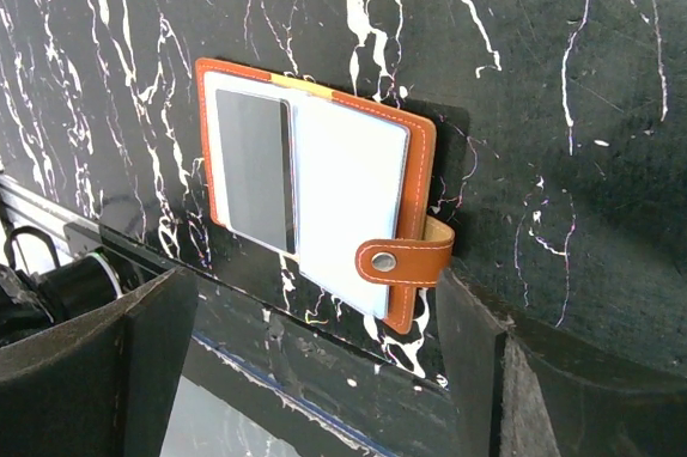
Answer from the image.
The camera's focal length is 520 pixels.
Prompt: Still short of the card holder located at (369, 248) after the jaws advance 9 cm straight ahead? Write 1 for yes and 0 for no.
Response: 0

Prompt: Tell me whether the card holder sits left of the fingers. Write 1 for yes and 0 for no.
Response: 0

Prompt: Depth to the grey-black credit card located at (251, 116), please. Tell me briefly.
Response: 26.6 cm.

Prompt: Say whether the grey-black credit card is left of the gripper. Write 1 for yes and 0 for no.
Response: 1

